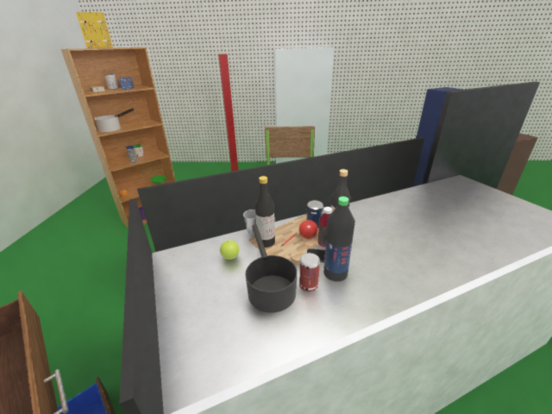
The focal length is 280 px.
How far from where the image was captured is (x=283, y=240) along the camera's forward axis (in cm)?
122.6

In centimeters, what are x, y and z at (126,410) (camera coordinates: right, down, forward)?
(-24.4, 33.3, 46.0)

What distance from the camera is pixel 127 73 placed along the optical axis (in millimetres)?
2352

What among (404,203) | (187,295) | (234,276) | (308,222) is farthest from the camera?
(404,203)

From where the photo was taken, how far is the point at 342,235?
0.906 metres

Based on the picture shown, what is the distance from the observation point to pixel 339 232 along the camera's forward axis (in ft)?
2.958

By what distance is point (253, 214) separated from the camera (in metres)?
1.288

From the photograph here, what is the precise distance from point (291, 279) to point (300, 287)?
4.3 centimetres

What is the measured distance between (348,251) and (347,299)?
0.159 meters

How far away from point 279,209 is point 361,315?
3.129 feet

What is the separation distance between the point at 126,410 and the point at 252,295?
46.7cm

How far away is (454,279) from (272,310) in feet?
2.174

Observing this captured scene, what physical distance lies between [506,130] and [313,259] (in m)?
1.688

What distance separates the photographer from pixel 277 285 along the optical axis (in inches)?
38.97

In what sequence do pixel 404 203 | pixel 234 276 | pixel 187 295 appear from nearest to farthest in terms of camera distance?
pixel 187 295
pixel 234 276
pixel 404 203

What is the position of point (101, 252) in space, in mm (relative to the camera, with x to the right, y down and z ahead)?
(-1438, 373, 2322)

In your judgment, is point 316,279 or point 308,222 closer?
point 316,279

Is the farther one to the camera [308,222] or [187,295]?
[308,222]

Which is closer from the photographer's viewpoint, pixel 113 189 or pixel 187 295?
pixel 187 295

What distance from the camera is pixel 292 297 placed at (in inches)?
35.86

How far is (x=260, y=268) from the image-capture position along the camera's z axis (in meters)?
1.005

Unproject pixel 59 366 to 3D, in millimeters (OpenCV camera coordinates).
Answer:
(-1141, 845, 1490)

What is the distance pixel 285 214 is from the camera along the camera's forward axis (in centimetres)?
178.2
